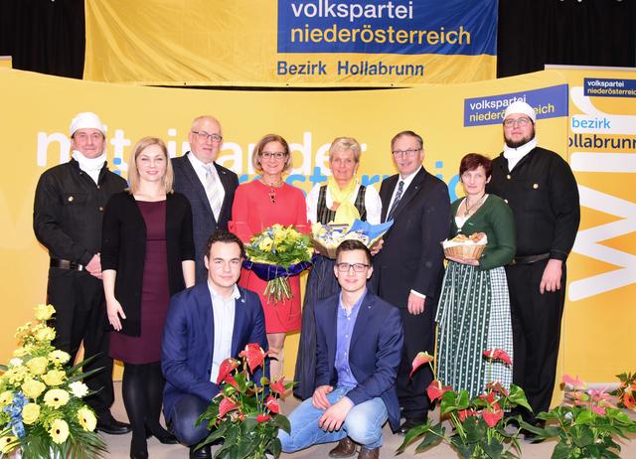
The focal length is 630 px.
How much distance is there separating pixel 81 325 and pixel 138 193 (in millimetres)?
936

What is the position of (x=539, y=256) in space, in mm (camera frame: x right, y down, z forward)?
(1324, 164, 3791)

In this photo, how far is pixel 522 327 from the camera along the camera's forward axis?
12.7 ft

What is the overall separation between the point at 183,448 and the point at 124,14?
12.3 feet

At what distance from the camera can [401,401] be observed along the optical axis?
3906mm

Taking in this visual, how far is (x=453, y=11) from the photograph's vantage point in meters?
5.54

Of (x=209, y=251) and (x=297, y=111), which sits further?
(x=297, y=111)

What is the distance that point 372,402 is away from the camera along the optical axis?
10.1ft

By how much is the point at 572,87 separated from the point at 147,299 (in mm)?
3421

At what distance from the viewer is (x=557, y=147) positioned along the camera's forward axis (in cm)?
443

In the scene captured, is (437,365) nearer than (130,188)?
No

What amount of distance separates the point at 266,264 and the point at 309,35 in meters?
2.71

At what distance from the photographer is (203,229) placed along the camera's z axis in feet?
13.0

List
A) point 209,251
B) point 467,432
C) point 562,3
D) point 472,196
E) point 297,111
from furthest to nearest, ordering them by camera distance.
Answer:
point 562,3, point 297,111, point 472,196, point 209,251, point 467,432

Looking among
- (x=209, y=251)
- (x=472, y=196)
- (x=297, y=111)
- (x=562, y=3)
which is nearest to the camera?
(x=209, y=251)

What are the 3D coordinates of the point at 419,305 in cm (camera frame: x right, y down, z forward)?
(60, 45, 373)

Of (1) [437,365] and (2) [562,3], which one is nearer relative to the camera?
(1) [437,365]

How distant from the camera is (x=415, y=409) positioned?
152 inches

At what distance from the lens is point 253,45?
552 centimetres

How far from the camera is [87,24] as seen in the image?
5.42 m

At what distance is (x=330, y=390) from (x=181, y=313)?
0.82m

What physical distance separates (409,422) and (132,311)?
1.80 meters

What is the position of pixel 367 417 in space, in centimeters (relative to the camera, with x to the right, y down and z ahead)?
(23, 89, 299)
